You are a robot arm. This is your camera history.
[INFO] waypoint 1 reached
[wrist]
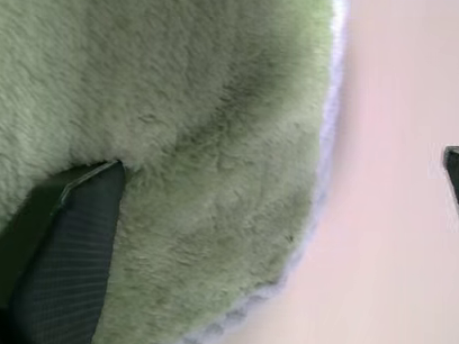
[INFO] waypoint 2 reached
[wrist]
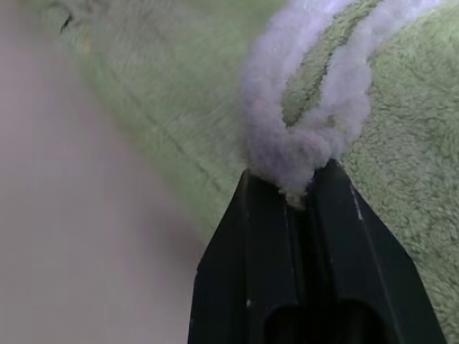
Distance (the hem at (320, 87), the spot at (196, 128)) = 33 mm
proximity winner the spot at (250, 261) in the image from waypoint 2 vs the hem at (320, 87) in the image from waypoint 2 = the spot at (250, 261) in the image from waypoint 2
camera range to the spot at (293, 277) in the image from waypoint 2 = 64 mm
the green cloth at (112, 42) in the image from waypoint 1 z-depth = 82 mm
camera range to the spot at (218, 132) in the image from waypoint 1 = 110 mm
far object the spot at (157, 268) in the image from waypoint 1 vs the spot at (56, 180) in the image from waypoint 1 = the spot at (157, 268) in the image from waypoint 1
